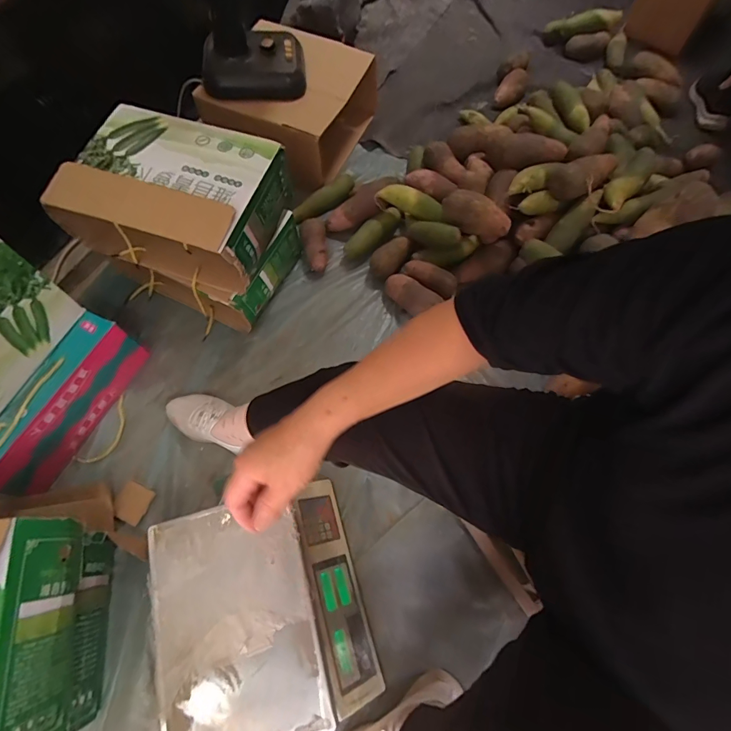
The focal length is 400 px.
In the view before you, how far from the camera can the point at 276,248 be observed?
875 mm

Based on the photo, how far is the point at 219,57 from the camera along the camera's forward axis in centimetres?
97.0

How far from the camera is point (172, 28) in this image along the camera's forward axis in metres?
0.919

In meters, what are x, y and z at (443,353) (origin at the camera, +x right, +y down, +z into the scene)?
(0.070, -0.011, 0.361)

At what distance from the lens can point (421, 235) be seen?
0.945 m

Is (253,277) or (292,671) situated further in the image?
(253,277)

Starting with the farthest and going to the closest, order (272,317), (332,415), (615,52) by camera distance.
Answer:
(615,52) > (272,317) > (332,415)

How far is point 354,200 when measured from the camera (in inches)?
41.92

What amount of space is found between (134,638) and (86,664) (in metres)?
0.071

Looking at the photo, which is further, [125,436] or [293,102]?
[293,102]

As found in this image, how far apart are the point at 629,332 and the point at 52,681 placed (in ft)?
2.348

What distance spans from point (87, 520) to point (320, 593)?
1.471 ft

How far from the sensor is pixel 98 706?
2.039ft

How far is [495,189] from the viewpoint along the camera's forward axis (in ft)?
3.020

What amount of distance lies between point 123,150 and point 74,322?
33.5 centimetres

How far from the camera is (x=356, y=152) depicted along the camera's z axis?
1.167 metres

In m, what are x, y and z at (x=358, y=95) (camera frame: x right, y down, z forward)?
(-0.021, -0.776, 1.147)

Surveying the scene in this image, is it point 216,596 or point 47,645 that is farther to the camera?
point 216,596

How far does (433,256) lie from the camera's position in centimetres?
96.3

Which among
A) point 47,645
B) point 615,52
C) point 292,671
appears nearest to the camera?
point 47,645

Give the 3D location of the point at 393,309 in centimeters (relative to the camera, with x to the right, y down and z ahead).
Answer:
(6.8, -13.4, 95.6)

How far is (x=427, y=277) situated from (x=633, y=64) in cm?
110.0

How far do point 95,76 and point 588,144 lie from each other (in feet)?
3.841
